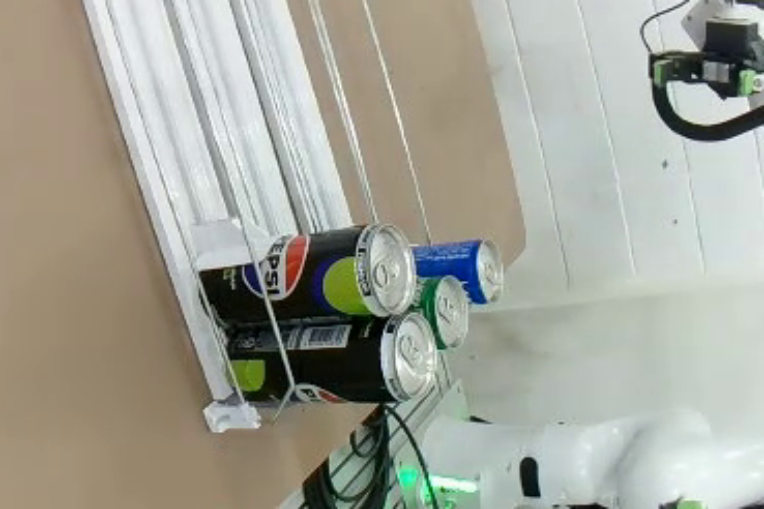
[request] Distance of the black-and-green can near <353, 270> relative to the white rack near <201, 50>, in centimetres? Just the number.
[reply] 21.8
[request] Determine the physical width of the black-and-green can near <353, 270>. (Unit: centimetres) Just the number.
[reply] 4.9
